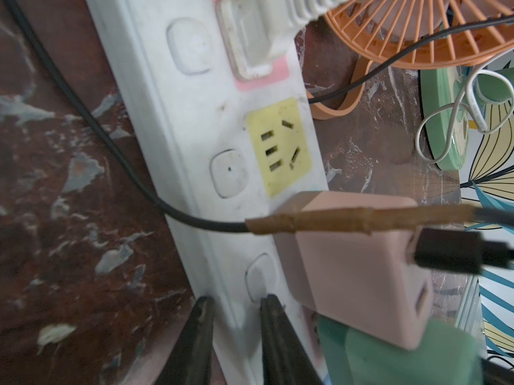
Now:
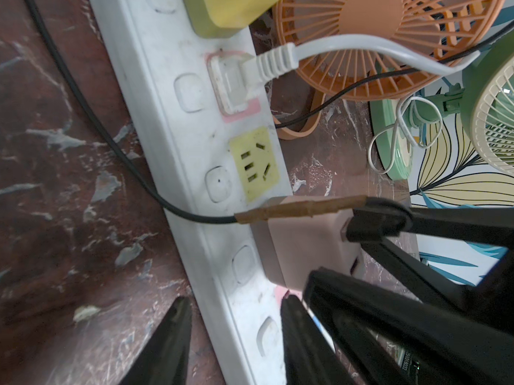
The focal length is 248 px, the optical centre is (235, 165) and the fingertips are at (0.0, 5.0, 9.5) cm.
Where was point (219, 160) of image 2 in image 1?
[230, 142]
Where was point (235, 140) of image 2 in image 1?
[253, 115]
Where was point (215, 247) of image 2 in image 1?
[222, 257]
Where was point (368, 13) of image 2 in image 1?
out of view
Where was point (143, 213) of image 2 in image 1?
[133, 207]
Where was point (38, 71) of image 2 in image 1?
out of view
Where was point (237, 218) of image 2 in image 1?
[249, 226]
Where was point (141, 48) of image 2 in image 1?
out of view
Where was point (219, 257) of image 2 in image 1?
[227, 269]
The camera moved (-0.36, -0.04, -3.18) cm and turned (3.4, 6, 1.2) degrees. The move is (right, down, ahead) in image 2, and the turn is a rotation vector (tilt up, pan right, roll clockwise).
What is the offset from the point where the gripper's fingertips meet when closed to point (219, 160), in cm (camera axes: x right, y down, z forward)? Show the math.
Same point in image 1: (230, 142)
Lens distortion: small
With the camera's turn undone = (230, 142) rotated by (-3.4, -6, -1.2) degrees = (204, 157)
Disparity in x = 204 - 219 = -15 px
Pixels from centre = 204 - 235 = -31 px
Depth = (focal length * move right - pixels from centre * move ahead) / disparity = (248 * (-0.36) - (-31) * (-3.18)) / (-15) = (-89.28 - 98.58) / (-15) = -187.86 / (-15) = 12.5 cm
Right of the camera = (x - centre x) * depth / focal length = (219 - 235) * 12.5 / 248 = -0.8 cm
Down from the camera = (y - centre y) * depth / focal length = (160 - 165) * 12.5 / 248 = -0.3 cm
From the fingertips = (right, down, depth) - fingertips = (-0.8, -0.3, 12.5) - (0.0, 5.0, 9.5) = (-0.8, -5.3, 3.0) cm
Between the fingers? no
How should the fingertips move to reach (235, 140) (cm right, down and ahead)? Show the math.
Same point in image 1: (253, 115)
Lens distortion: small, but non-square pixels can throw off triangulation
Estimated depth ~ 13.2 cm
Right of the camera = (x - centre x) * depth / focal length = (235 - 235) * 13.2 / 248 = 0.0 cm
Down from the camera = (y - centre y) * depth / focal length = (140 - 165) * 13.2 / 248 = -1.3 cm
From the fingertips = (right, down, depth) - fingertips = (0.0, -1.3, 13.2) - (0.0, 5.0, 9.5) = (0.0, -6.3, 3.7) cm
Between the fingers? no
